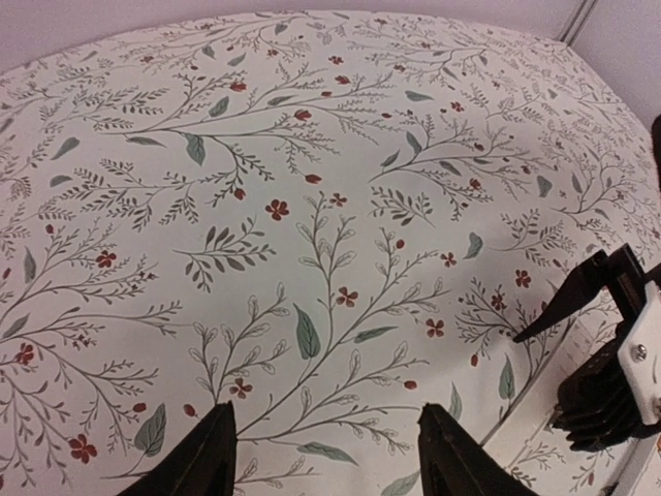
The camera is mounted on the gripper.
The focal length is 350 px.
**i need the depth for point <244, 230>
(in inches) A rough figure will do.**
9

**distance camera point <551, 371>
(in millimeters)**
214

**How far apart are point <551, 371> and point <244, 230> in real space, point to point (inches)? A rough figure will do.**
10

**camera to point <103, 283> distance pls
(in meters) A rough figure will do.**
0.20

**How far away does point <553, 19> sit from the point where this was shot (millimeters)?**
542

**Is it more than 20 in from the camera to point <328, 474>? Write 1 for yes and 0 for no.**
0

